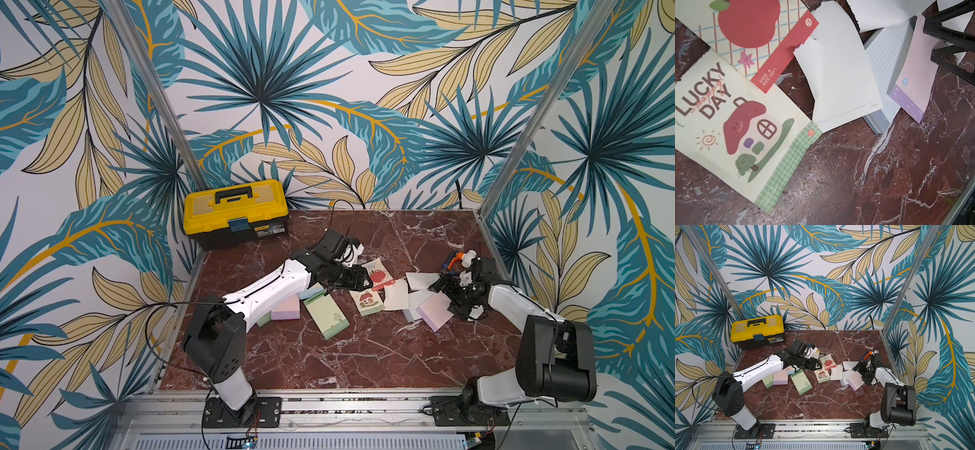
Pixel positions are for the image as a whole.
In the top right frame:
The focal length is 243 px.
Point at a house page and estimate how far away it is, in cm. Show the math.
Position in the image: (737, 126)
Opposite edges: (677, 83), (796, 166)
Size in the image = sqrt((796 - 677)^2 + (166 - 83)^2) = 145 px
True size: about 12.2 cm
Depth = focal length * true size / size in the image = 243 * 12.2 / 145 = 20.4 cm
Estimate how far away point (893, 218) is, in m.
0.33
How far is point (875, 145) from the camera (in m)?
0.31
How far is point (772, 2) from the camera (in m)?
0.23
